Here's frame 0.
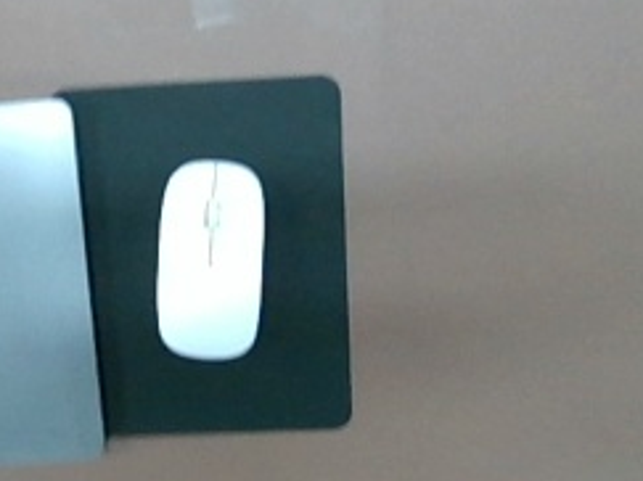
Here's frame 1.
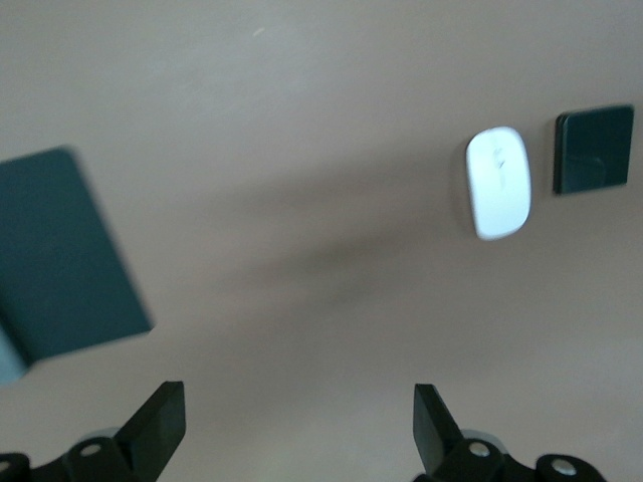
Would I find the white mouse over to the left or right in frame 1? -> Right.
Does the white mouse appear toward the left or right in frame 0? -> Left.
